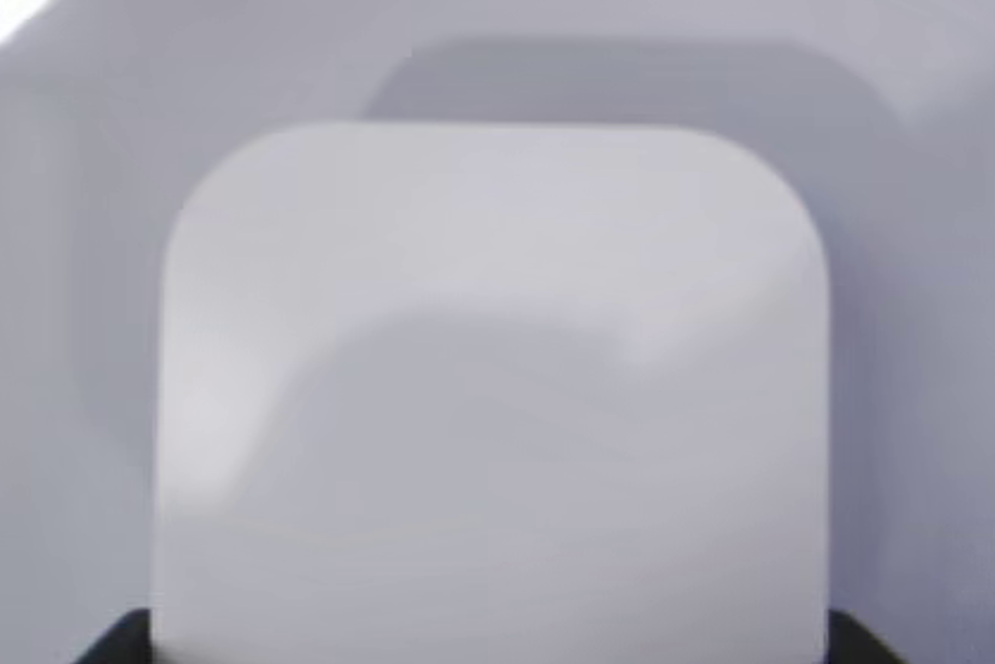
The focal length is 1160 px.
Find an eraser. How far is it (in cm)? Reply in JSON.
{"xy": [491, 500], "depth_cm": 10.4}
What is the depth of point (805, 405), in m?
0.105
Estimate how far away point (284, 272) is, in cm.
10.5
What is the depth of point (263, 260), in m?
0.105
